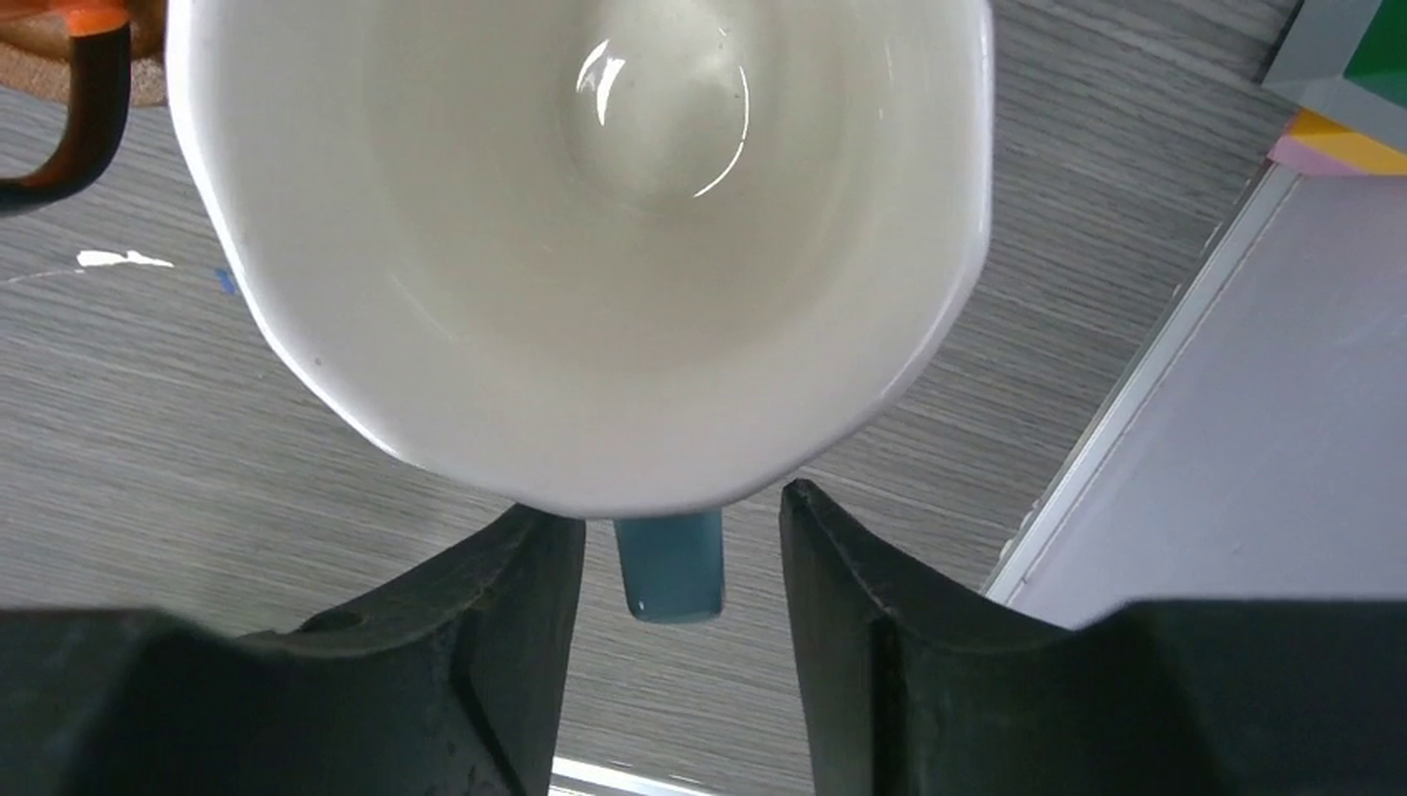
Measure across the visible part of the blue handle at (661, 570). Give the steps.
True size ≈ 1.7 cm
Edges: (622, 575), (724, 563)
Size in the image = √((724 - 622)² + (575 - 563)²) = 103 px
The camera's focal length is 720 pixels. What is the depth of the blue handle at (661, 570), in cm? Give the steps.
Depth = focal length · true size / size in the image = 720 · 1.7 / 103 = 11.9 cm
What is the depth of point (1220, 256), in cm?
19.4
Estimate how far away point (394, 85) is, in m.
0.087
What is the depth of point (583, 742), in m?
0.283
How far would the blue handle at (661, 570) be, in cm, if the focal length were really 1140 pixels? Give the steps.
Depth = focal length · true size / size in the image = 1140 · 1.7 / 103 = 18.8 cm
